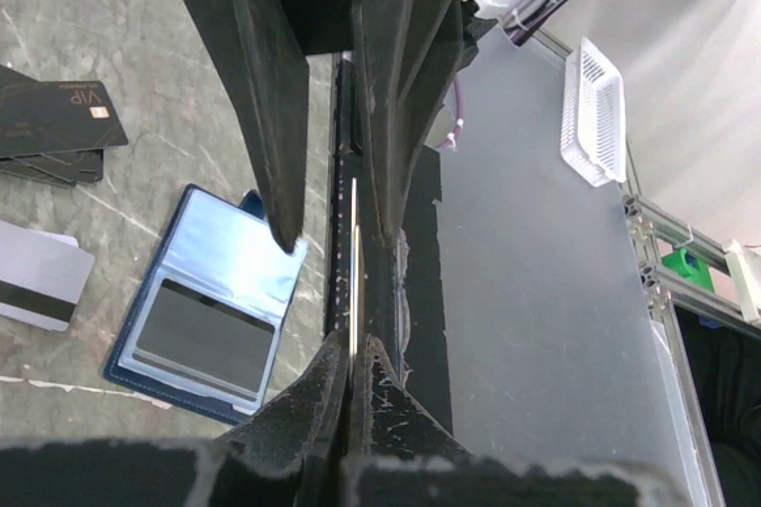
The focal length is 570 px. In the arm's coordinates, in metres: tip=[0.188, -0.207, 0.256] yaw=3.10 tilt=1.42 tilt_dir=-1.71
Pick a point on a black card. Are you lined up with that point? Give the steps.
Black card: pixel (46, 116)
Going straight down, the gripper lands at: (138, 480)
Gap right in the picture ≈ -0.109 m
Gap up in the picture ≈ 0.217 m
Picture right, in the arm's axes = (cos(yaw), sin(yaw)) = (cos(3.10), sin(3.10)) = (-0.999, 0.042)
Picture up, in the arm's axes = (-sin(yaw), cos(yaw)) = (-0.042, -0.999)
Move = gap right × picture right + gap up × picture up = -0.109 × (-0.999, 0.042) + 0.217 × (-0.042, -0.999) = (0.100, -0.221) m
Goal = tip + move = (0.188, -0.207) + (0.100, -0.221) = (0.288, -0.428) m
Length of the move = √(0.100² + (-0.221)²) = 0.243 m
Lined up (within 0.02 m)? 0.243 ≥ 0.02, so no
